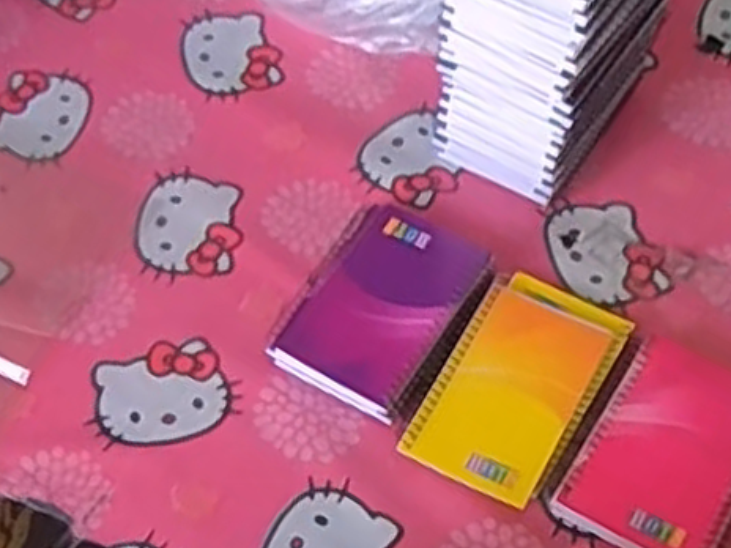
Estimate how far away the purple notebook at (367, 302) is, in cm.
66.4
